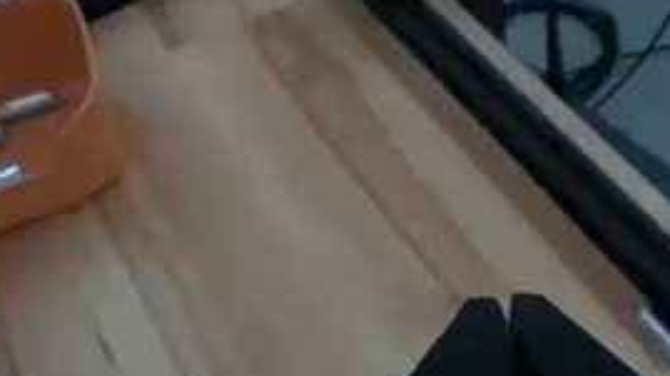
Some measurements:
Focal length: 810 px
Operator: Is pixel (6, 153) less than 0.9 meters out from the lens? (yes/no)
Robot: yes
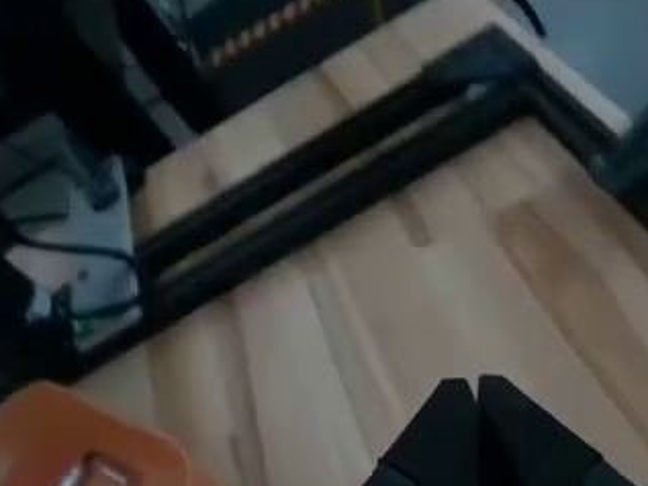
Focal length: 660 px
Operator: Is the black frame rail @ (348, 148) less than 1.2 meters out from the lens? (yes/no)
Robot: yes
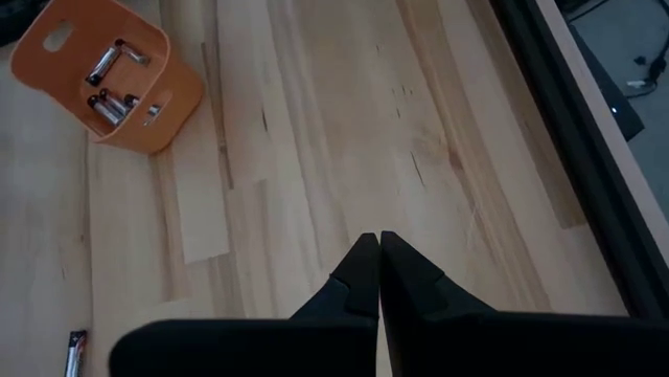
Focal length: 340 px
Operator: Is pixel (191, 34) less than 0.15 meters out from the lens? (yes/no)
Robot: no
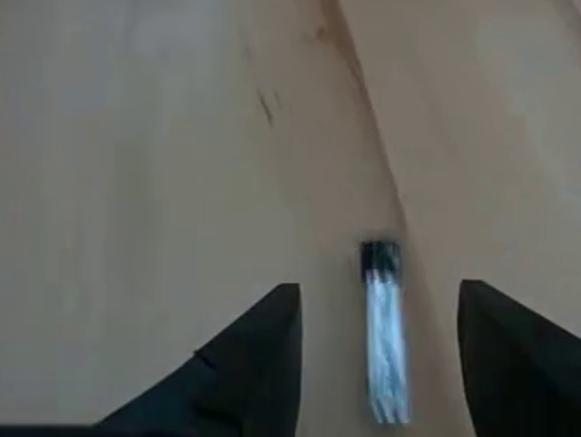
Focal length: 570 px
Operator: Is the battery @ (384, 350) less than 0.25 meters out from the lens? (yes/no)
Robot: yes
